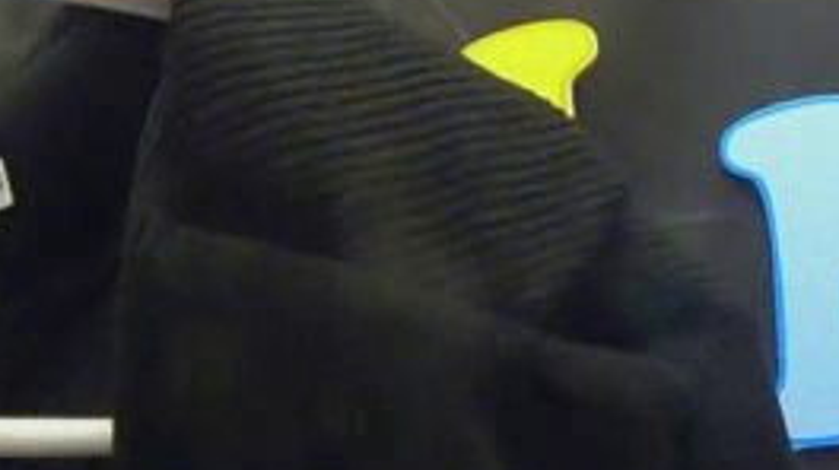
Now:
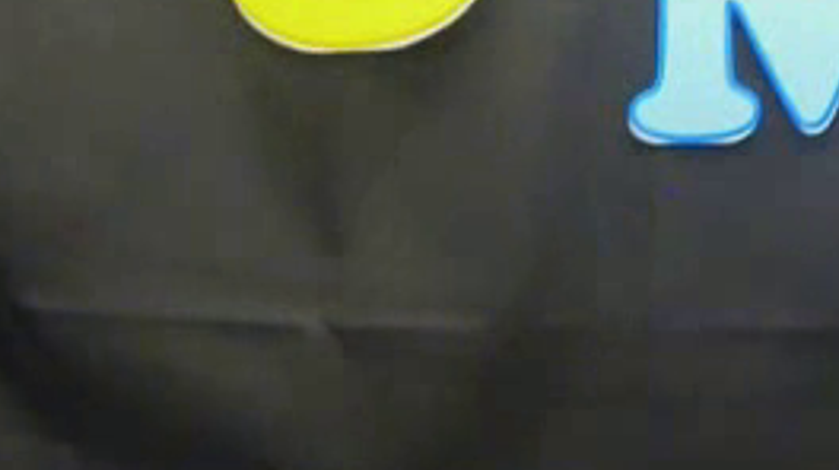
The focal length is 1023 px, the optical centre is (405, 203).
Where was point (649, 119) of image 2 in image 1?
[779, 423]
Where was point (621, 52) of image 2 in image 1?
[740, 351]
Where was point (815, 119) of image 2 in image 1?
out of view
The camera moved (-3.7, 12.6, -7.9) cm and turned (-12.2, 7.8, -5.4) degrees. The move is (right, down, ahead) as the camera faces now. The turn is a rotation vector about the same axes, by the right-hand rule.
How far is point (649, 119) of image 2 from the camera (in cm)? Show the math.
Match in image 1: (779, 423)
Lens distortion: too large to triangulate
Depth by eye ≈ 82.0 cm
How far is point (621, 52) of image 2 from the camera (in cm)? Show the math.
Match in image 1: (740, 351)
Lens distortion: too large to triangulate
Depth by eye ≈ 82.2 cm
